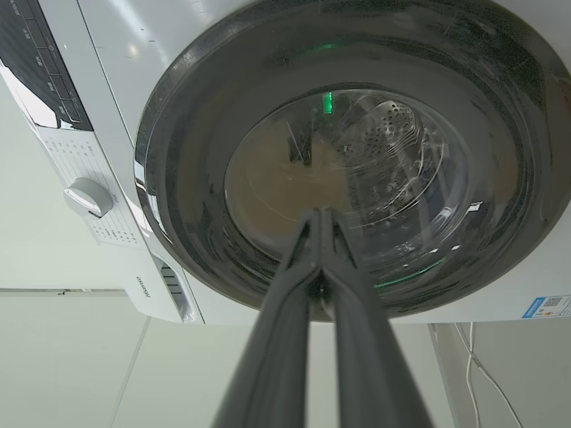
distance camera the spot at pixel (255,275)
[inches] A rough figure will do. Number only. 19
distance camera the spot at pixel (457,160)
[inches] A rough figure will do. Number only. 14
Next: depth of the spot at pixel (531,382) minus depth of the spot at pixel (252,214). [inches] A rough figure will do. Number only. 12
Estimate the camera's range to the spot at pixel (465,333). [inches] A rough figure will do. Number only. 43
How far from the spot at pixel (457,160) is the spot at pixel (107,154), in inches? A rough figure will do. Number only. 17
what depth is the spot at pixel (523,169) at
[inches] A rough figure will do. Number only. 13
